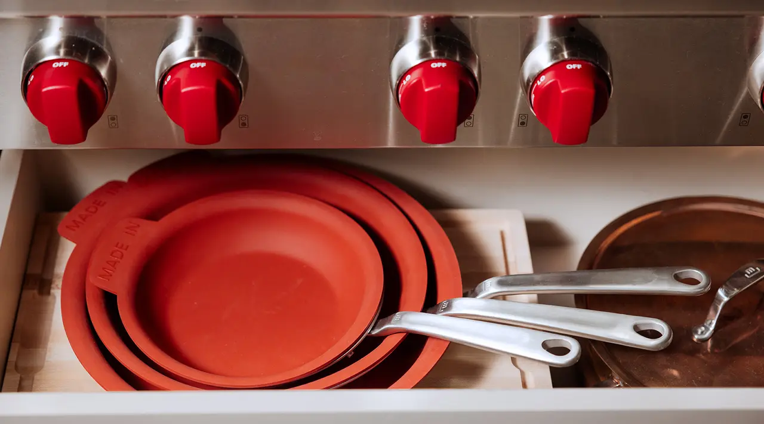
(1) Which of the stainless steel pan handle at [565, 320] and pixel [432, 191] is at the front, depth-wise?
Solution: The stainless steel pan handle at [565, 320]
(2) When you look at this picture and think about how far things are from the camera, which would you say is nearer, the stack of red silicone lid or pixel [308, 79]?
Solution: Pixel [308, 79]
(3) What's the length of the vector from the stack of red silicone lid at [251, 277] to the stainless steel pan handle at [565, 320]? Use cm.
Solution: 27.3 centimetres
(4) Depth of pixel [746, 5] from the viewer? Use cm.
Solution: 70.5 centimetres
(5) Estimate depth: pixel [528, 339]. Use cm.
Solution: 77.0 centimetres
